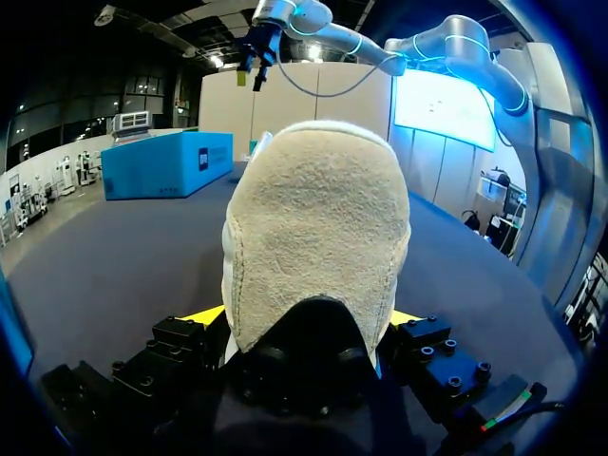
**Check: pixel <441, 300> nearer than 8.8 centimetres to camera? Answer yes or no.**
no

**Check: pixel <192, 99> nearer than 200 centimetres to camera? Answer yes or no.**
no

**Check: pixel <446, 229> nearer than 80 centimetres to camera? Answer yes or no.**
yes

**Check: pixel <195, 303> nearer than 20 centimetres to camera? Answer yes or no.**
yes

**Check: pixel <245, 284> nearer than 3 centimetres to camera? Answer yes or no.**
no

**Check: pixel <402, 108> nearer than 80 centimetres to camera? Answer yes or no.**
no

